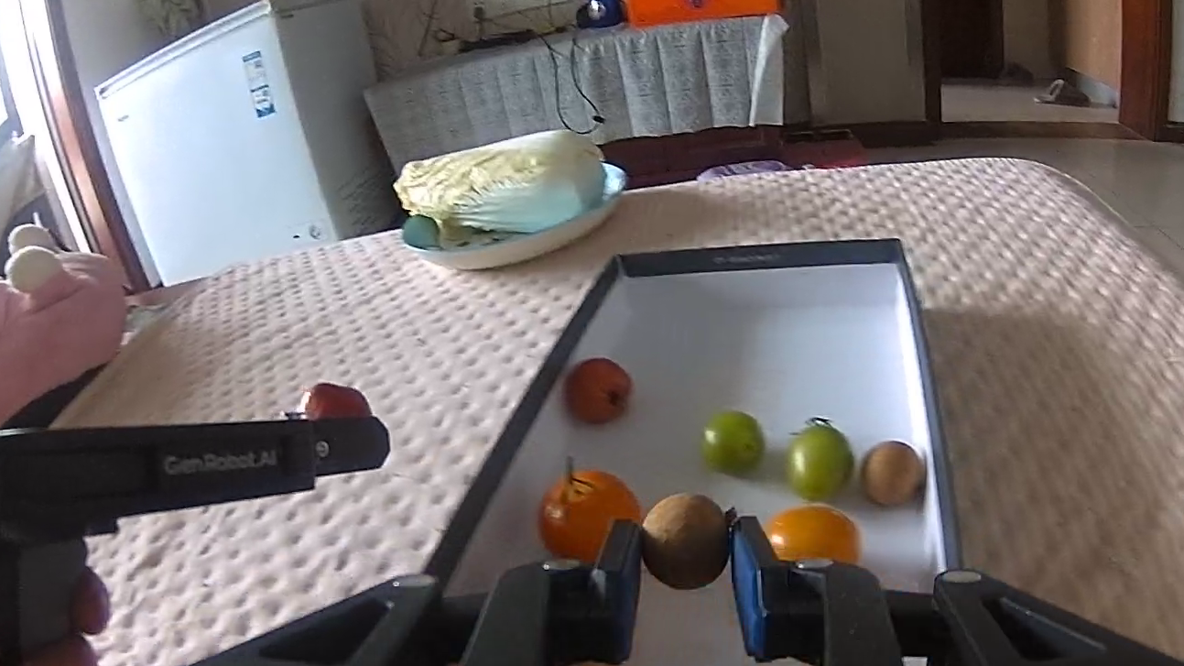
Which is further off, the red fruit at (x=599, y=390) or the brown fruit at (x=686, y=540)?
the red fruit
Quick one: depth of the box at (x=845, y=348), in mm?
353 mm
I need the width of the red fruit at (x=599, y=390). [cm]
3.4 cm
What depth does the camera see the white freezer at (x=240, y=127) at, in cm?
155.9 cm
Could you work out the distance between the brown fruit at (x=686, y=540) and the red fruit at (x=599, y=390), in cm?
20.1 cm
